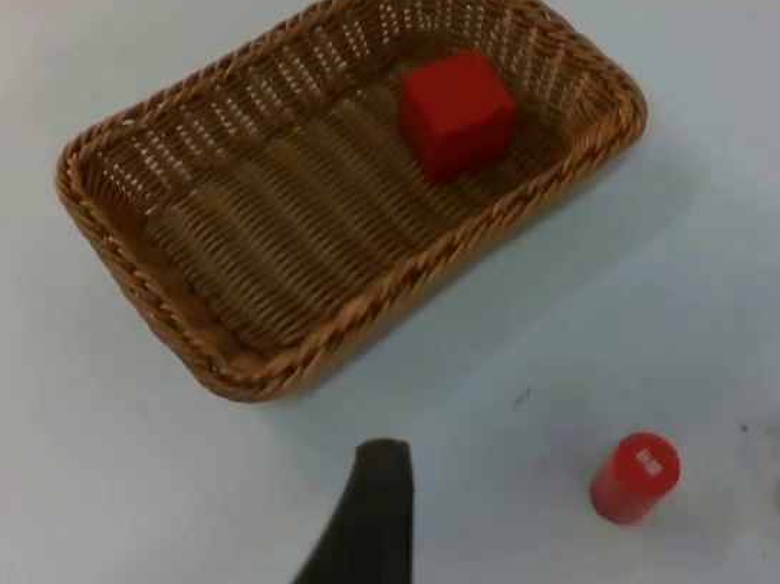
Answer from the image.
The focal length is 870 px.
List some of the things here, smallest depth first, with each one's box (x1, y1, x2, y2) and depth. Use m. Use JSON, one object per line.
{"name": "red cylinder", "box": [590, 432, 681, 525], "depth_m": 0.393}
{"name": "red cube", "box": [399, 52, 516, 184], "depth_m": 0.492}

